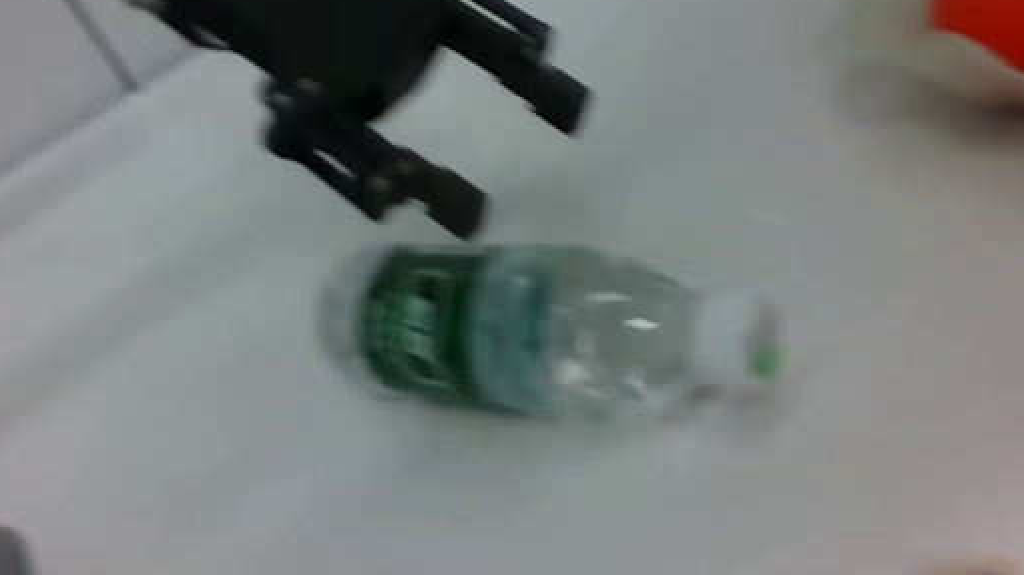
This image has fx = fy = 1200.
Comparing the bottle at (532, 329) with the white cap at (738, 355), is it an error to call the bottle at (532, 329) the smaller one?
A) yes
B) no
A
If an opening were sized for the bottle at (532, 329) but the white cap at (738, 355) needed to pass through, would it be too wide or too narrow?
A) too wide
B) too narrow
A
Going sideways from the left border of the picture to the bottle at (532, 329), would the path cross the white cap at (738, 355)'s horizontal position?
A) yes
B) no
B
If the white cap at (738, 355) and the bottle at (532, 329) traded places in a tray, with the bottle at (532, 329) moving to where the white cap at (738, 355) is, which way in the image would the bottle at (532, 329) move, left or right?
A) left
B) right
B
